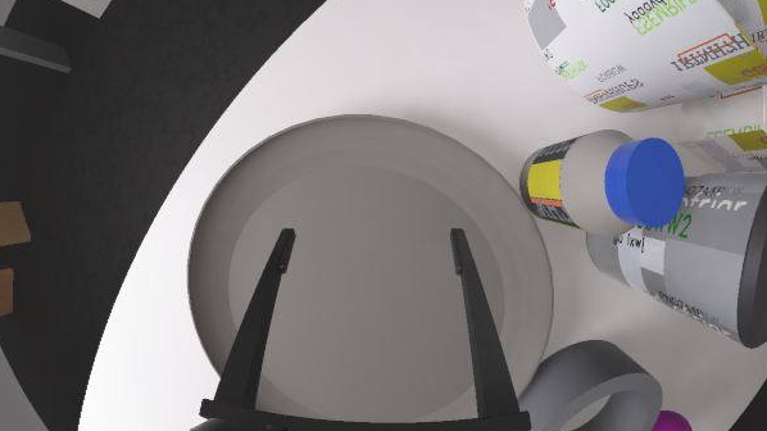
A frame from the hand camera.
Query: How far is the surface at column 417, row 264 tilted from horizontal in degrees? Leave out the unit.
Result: 0
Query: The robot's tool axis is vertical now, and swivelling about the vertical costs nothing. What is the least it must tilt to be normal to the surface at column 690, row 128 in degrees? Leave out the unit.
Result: 90
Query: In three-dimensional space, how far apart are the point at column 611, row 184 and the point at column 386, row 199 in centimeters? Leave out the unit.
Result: 11.4
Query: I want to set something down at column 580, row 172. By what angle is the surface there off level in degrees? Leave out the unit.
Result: 64
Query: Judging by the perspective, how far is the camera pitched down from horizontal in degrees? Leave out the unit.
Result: 82
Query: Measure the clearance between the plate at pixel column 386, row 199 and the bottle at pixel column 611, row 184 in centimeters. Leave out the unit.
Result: 0.4
